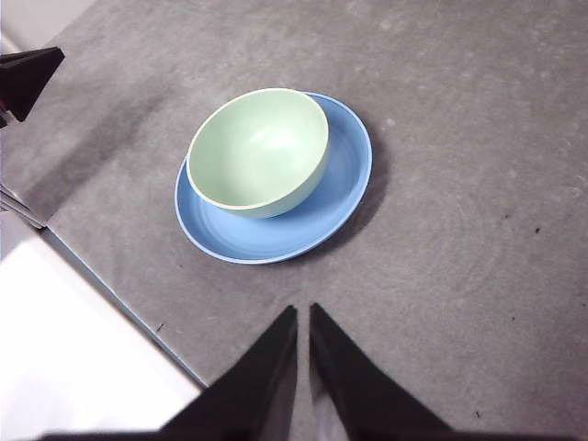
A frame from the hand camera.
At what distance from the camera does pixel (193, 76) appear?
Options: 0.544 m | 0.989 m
0.544 m
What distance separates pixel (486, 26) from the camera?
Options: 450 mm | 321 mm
450 mm
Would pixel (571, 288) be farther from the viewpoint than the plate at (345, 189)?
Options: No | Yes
No
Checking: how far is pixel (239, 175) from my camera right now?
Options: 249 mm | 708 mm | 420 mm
420 mm
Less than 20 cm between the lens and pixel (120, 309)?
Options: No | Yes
No
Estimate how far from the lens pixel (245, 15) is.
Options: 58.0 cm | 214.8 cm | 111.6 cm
58.0 cm
